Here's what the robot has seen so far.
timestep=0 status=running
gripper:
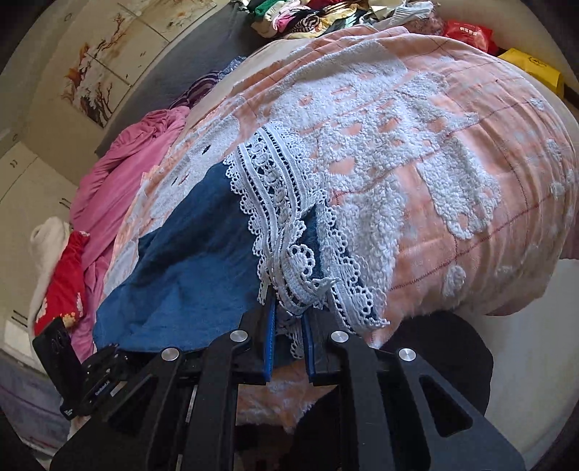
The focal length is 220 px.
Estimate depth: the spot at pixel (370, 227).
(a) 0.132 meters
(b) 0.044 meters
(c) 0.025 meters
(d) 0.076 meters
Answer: (a)
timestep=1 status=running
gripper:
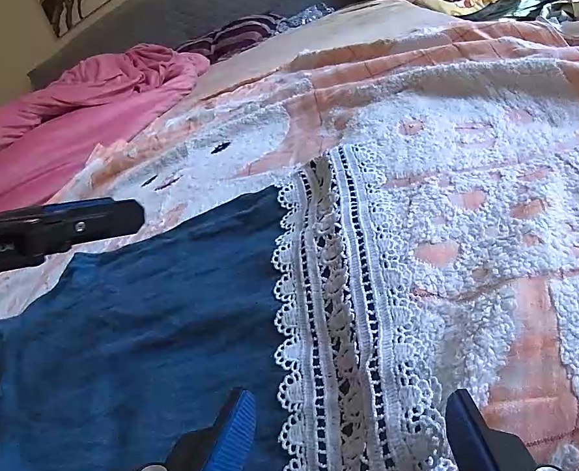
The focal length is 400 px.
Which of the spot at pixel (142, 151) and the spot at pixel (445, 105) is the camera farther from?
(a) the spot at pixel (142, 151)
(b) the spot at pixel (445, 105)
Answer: (a)
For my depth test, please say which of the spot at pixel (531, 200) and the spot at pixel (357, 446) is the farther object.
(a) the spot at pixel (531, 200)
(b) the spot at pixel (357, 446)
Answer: (a)
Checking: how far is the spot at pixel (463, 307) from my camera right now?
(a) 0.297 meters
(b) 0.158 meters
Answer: (b)
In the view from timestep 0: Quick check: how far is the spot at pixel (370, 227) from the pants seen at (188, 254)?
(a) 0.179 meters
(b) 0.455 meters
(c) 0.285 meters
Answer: (a)
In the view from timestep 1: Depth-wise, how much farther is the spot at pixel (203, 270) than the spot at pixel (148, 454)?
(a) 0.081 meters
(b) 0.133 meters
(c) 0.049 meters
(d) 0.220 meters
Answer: (a)
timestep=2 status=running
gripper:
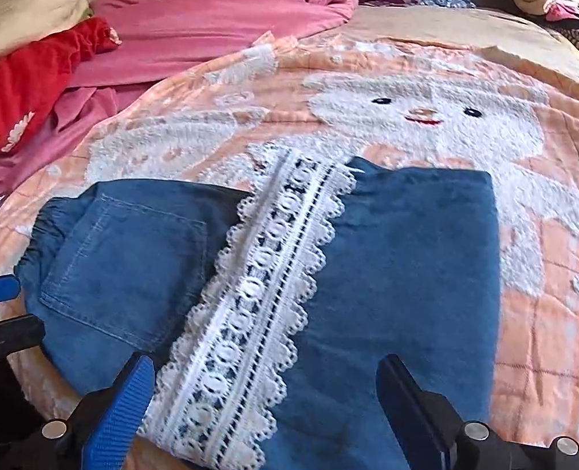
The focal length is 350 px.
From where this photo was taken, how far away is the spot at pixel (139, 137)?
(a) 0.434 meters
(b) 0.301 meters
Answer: (a)
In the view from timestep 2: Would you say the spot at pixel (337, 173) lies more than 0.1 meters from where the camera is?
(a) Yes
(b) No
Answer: (a)
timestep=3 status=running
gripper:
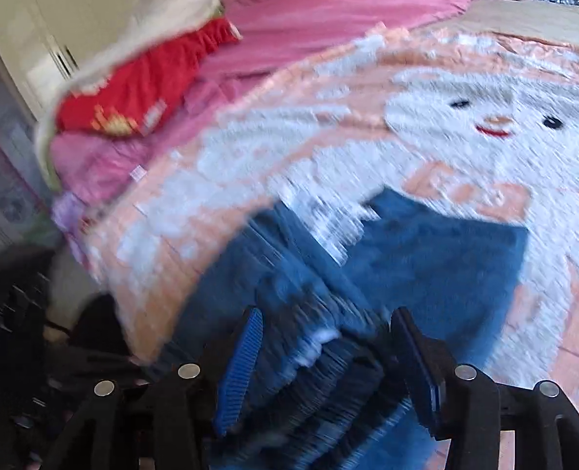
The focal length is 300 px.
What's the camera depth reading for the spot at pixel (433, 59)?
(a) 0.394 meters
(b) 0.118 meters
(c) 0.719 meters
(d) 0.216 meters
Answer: (a)
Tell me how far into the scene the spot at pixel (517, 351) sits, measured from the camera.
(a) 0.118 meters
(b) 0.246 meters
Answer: (a)
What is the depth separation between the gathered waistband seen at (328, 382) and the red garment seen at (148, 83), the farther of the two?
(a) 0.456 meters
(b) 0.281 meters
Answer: (a)
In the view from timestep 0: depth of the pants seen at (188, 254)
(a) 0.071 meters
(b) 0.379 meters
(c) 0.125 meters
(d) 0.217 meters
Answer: (d)
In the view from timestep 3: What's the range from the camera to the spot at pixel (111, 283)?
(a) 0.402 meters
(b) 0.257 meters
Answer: (a)
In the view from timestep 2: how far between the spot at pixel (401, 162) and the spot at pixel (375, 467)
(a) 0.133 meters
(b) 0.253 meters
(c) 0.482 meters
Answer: (b)
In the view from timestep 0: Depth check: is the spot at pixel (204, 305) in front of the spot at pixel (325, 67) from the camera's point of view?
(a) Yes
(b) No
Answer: (a)
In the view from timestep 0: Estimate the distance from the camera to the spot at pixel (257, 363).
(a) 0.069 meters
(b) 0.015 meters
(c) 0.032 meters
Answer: (a)
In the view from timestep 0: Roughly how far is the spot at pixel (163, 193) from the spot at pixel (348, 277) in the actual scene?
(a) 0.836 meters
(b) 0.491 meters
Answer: (b)
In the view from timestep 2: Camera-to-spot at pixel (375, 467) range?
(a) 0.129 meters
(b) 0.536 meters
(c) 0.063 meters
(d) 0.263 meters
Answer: (a)
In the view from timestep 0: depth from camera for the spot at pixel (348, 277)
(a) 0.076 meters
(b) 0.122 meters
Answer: (b)
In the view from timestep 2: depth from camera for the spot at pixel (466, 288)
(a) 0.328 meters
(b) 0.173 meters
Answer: (b)
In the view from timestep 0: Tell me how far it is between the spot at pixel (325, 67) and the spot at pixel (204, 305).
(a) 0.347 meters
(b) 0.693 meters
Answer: (a)
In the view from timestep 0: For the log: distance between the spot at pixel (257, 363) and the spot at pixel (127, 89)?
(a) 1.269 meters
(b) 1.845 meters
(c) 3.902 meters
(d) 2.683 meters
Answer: (d)
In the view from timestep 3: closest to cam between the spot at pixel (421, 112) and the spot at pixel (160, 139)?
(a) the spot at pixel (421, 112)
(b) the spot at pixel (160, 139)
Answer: (a)
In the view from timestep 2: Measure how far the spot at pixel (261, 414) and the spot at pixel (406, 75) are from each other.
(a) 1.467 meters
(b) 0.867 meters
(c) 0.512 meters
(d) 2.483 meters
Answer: (c)
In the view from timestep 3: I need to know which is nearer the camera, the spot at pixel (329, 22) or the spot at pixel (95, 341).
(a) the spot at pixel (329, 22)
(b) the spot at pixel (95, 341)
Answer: (b)
